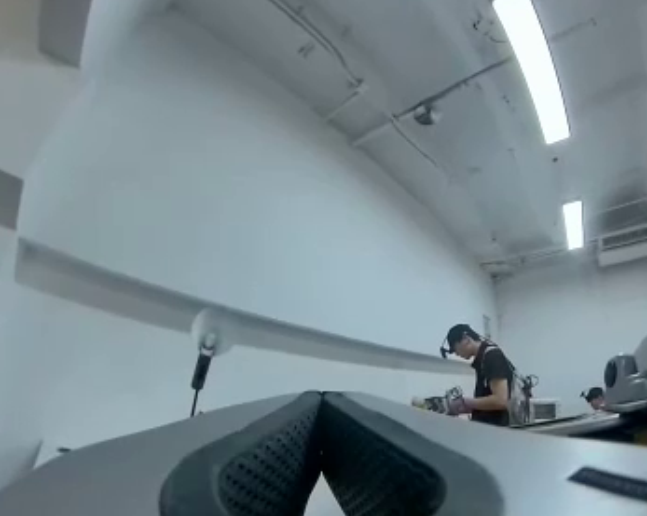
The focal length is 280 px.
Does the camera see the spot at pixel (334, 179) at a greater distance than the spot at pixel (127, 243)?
Yes
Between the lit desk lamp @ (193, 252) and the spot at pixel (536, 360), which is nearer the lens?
No lit desk lamp visible
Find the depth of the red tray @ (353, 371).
No red tray in this image
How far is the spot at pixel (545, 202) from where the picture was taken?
~2.88 meters
